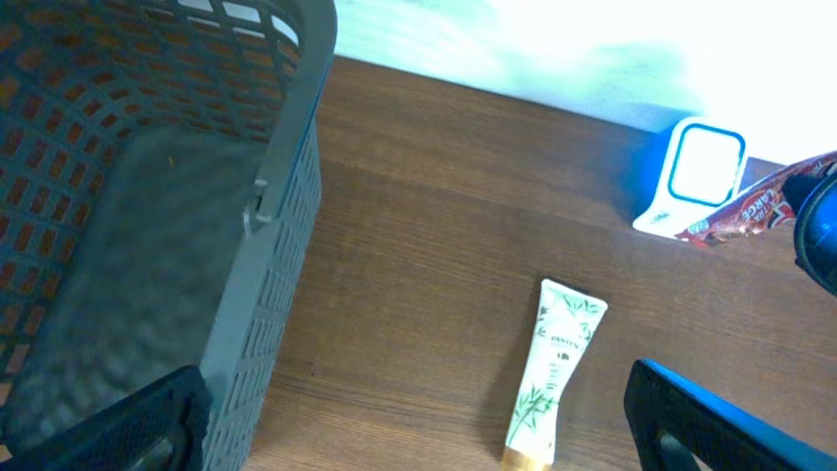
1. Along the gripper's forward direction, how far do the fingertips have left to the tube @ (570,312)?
32.7 cm
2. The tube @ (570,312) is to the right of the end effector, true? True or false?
True
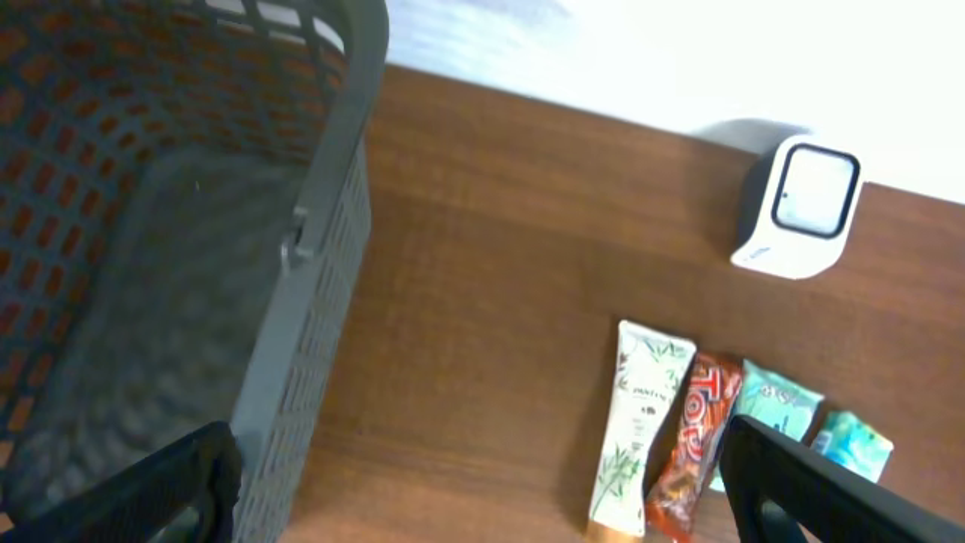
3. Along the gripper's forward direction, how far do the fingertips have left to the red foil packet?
31.3 cm
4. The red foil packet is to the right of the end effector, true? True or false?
True
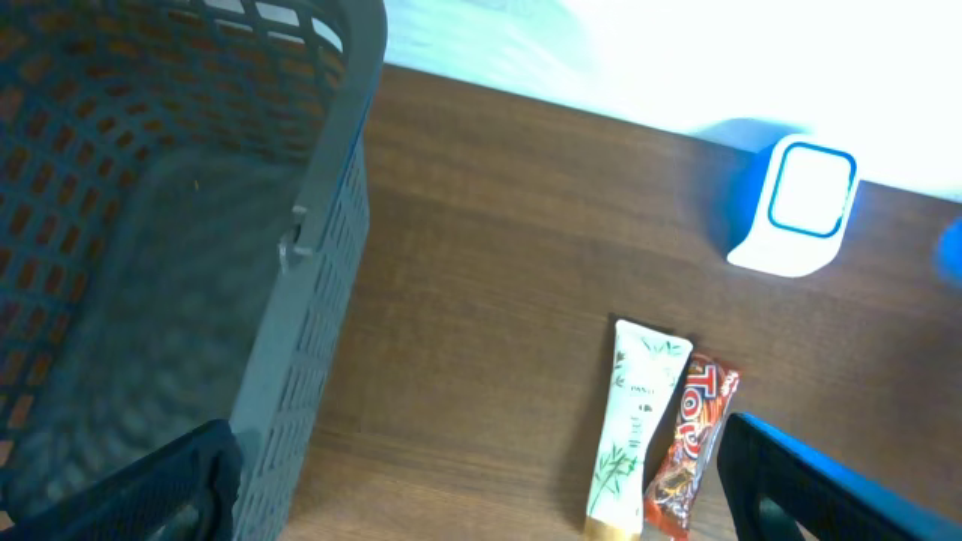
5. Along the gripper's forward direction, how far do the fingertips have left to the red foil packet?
30.8 cm
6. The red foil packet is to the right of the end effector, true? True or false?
True
